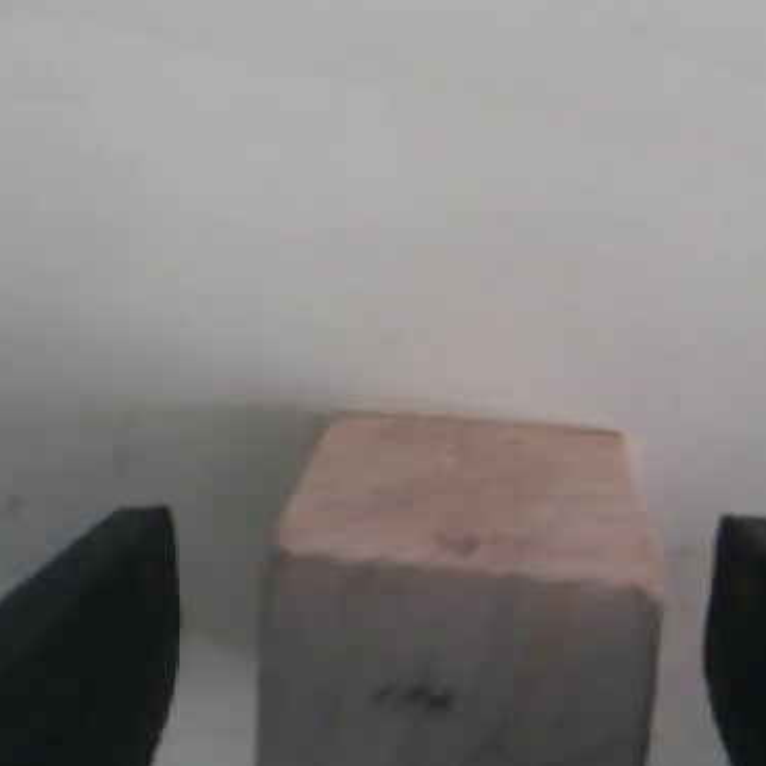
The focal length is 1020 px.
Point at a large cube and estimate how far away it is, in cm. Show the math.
Location: (462, 620)
Endpoints: (264, 636), (656, 649)
Apparent size = √((656 − 264)² + (649 − 636)²) = 392 px
Physical size ≈ 3.8 cm
Distance = focal length × physical size / apparent size = 1020 × 3.8 / 392 = 9.9 cm
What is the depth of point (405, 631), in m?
0.10
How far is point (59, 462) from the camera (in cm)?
14.3
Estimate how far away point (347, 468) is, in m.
0.12
